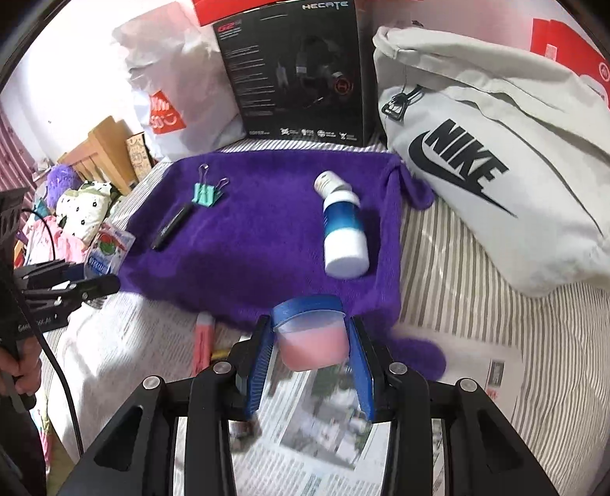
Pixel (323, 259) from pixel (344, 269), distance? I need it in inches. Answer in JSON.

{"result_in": 1.3}

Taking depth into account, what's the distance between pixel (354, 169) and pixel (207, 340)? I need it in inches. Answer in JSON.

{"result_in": 9.3}

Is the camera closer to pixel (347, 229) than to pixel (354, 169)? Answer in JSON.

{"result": true}

